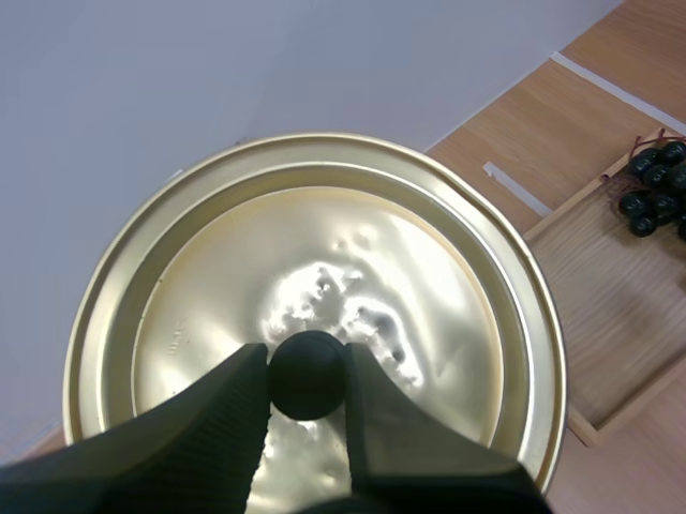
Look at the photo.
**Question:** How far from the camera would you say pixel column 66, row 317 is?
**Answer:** 323 millimetres.

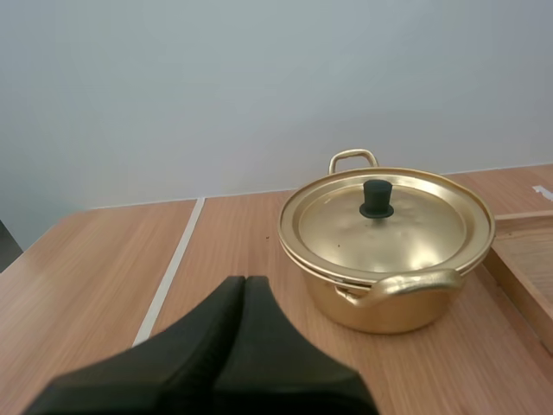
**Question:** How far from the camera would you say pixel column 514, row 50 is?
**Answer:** 398 millimetres.

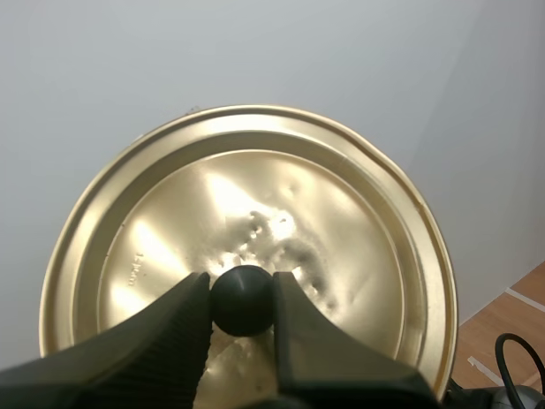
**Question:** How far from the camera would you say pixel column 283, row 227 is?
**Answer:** 153 millimetres.

